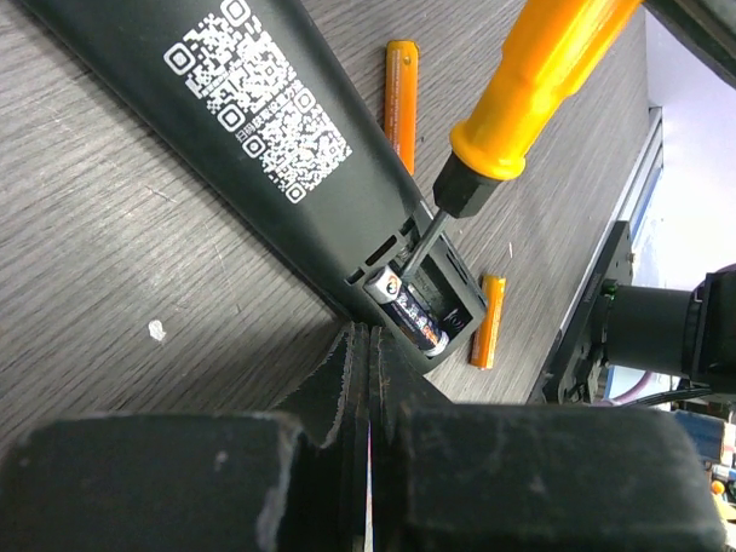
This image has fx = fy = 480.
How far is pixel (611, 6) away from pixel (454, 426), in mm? ~78 millimeters
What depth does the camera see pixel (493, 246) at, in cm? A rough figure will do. ~23 centimeters
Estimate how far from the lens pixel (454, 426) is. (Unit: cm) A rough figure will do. ~3 centimeters
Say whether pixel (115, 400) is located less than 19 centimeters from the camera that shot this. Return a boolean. True
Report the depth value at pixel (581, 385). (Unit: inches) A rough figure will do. ~13 inches
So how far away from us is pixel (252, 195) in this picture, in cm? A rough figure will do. ~11 centimeters
